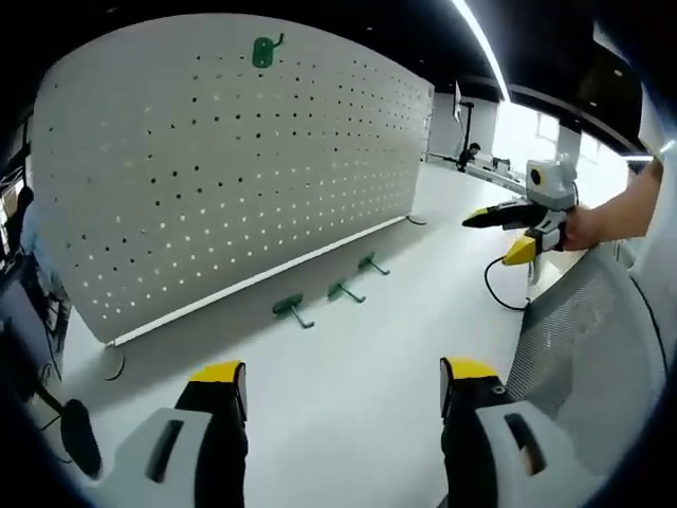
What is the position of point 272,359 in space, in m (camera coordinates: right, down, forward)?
(-0.074, 0.108, 0.215)

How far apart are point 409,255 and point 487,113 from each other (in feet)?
18.404

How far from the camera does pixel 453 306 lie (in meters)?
0.298

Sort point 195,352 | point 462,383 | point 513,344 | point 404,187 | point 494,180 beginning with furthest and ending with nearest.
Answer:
point 494,180, point 404,187, point 513,344, point 195,352, point 462,383

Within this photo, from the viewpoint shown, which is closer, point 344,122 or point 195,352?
point 195,352

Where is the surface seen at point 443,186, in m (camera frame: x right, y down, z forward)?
(0.514, -0.361, 1.000)

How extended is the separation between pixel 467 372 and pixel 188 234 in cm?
28.1

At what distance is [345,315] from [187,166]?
0.845ft

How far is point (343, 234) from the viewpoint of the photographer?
1.377ft

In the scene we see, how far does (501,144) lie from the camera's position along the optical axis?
11.778 feet

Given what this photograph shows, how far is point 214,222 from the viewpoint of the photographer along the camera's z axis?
23.5cm

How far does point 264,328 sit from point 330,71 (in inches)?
14.11

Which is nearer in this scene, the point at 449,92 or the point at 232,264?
the point at 232,264

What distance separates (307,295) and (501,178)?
3.585 metres

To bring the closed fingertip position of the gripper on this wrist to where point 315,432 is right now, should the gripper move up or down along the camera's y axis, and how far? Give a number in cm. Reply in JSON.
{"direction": "down", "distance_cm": 10.1}

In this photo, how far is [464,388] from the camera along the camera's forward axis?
6.3cm

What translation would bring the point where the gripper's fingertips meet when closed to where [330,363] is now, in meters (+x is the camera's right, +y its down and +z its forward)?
(-0.009, 0.059, 0.093)

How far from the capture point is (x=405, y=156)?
1.501 feet

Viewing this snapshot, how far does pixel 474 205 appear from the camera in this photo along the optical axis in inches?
30.58

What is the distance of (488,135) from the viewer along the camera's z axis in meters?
3.733

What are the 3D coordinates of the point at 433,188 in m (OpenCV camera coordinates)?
(0.417, -0.317, 0.922)

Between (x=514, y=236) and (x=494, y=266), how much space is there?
28.7 centimetres

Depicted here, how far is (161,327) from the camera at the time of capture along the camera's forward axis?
0.218 metres

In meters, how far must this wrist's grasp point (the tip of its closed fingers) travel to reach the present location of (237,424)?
0.075

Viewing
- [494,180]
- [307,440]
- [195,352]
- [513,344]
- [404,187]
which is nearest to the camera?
[307,440]

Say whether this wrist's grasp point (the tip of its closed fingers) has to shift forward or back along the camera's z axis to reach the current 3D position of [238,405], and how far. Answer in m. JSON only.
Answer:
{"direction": "back", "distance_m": 0.054}

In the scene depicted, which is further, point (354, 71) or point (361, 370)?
point (354, 71)
